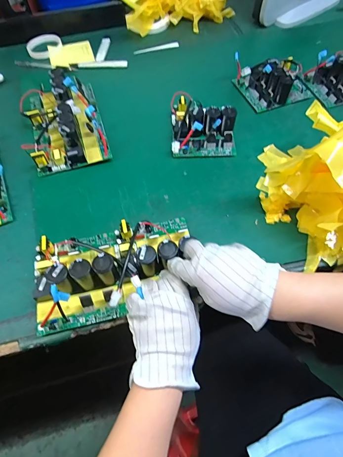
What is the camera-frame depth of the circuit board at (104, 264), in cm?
42.1
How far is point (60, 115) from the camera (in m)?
0.545
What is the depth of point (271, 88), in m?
0.606
